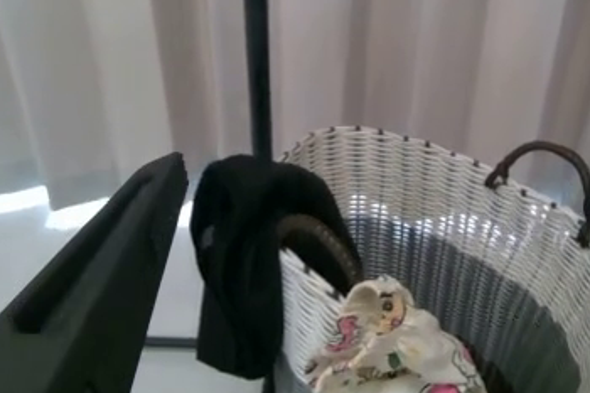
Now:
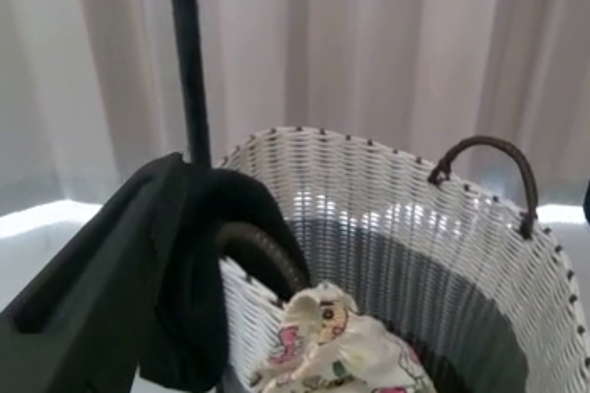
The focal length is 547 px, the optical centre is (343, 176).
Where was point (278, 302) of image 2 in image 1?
[335, 294]
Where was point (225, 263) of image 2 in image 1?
[284, 254]
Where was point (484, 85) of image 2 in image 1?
[544, 91]
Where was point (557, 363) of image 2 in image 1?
out of view
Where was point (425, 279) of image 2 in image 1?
[477, 283]
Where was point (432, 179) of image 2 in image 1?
[489, 183]
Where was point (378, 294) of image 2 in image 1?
[428, 296]
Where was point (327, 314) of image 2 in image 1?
[387, 306]
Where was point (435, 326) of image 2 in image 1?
[485, 331]
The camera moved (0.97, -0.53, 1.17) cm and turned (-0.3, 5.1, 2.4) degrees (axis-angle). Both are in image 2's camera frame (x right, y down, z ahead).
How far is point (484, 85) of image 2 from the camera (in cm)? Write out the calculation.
In image 1: (544, 91)
Lens distortion: small
With the camera's turn undone = (544, 91) rotated by (0.3, -5.1, -2.4) degrees = (487, 83)
Parallax in x = 487 − 484 = 3 px, too small to triangulate
Estimated depth ≈ 100.6 cm
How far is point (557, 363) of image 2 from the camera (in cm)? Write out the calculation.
In image 1: out of view, so can't triangulate
Estimated depth ≈ 51.1 cm
